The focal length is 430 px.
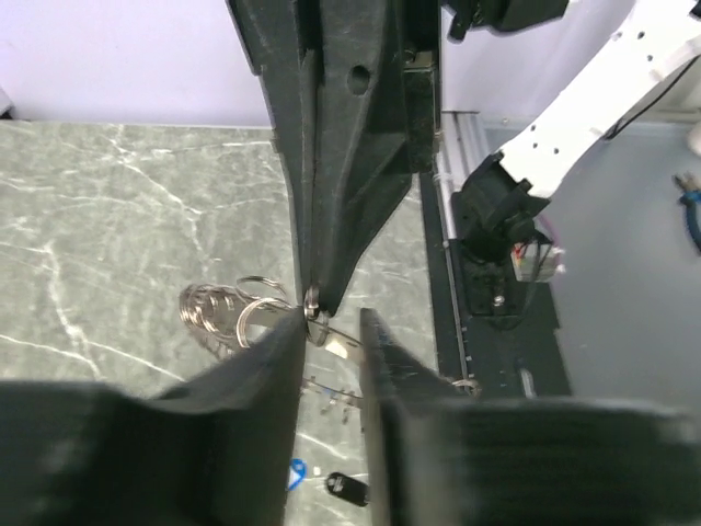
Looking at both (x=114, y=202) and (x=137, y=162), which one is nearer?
(x=114, y=202)

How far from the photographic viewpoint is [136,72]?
2.220ft

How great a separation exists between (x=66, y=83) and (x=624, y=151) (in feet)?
3.049

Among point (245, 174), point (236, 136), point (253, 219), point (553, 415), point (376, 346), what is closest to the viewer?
point (553, 415)

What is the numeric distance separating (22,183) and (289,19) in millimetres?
678

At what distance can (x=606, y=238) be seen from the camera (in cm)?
60.7

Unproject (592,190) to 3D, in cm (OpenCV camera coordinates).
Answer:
(37.5, -11.7, 65.7)

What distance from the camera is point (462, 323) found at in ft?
1.731

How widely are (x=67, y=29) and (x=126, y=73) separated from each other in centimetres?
9.0

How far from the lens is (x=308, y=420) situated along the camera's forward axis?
1.512ft

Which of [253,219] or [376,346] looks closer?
[376,346]

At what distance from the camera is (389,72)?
0.149 m

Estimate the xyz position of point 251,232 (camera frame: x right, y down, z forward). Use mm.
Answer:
(-135, -45, 592)

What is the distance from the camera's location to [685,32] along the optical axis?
13.64 inches

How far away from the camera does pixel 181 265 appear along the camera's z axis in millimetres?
559

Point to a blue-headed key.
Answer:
[296, 473]

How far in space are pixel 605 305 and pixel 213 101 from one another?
2.204 ft

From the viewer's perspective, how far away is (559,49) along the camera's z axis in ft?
2.144
